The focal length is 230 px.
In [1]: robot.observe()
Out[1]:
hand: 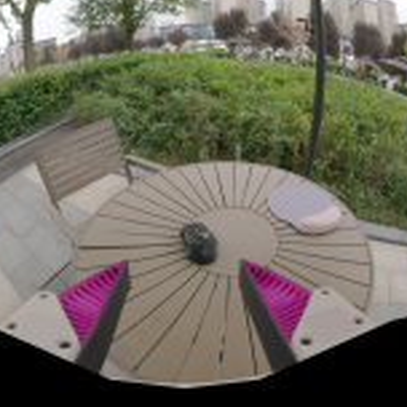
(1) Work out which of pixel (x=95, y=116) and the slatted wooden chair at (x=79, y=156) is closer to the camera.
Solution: the slatted wooden chair at (x=79, y=156)
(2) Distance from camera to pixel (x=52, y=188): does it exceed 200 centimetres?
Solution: no
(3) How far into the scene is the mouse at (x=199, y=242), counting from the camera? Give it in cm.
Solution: about 54.4 centimetres
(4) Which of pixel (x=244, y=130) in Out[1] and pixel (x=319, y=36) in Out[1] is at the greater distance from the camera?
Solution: pixel (x=244, y=130) in Out[1]
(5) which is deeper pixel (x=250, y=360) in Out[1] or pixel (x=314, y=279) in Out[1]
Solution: pixel (x=314, y=279) in Out[1]
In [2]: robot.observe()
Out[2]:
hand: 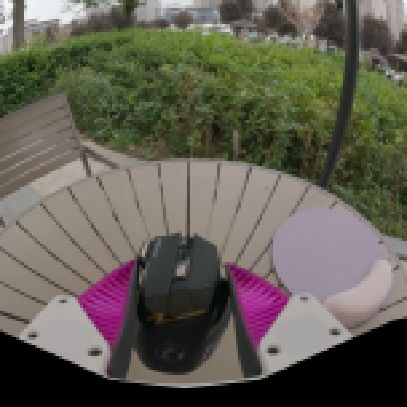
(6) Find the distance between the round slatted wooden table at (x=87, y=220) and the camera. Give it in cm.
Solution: about 39.8 centimetres
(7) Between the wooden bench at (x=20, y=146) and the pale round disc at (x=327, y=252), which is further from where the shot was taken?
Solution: the wooden bench
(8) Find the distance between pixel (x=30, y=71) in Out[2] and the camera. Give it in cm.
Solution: about 211.5 centimetres
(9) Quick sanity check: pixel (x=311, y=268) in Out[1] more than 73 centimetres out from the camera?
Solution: no
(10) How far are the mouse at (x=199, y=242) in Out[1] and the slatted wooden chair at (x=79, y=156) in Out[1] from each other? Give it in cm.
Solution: about 85.9 centimetres
